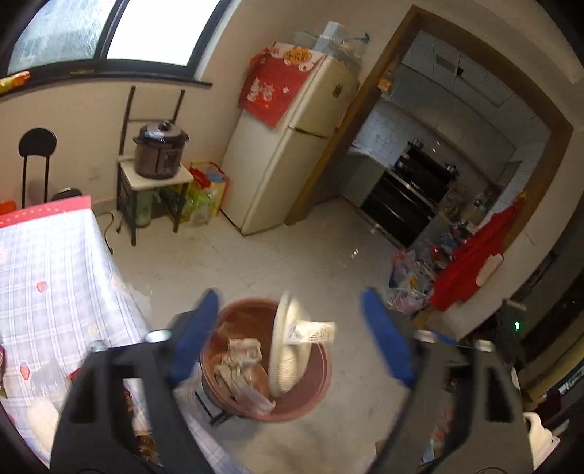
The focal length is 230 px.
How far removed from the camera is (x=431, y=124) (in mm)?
2397

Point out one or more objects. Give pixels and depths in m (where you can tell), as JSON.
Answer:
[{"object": "white bowl", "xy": [290, 350], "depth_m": 0.234}, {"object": "bin", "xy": [318, 387], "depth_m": 0.368}, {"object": "crumpled bag", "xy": [241, 368]}, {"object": "table", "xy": [55, 274]}]

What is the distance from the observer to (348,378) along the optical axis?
112.3cm

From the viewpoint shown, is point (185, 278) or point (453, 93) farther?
point (453, 93)

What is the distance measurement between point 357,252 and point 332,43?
193.6 cm

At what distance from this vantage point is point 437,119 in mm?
2321

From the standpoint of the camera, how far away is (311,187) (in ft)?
6.007

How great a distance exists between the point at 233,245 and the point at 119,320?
133.7 cm

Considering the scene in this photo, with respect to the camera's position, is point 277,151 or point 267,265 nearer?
point 277,151

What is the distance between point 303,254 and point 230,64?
5.130 ft

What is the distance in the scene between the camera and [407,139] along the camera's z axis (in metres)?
2.843

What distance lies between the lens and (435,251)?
2.145m

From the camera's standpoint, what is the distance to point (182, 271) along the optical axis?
119.5cm

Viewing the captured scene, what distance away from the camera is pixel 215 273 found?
1305 millimetres

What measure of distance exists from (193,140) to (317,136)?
87.9 centimetres

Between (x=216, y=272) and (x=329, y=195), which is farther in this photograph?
(x=329, y=195)

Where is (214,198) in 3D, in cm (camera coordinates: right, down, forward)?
(-53.7, -24.0, 147.9)

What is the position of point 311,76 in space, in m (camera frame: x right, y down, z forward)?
(0.109, -0.884, 1.042)
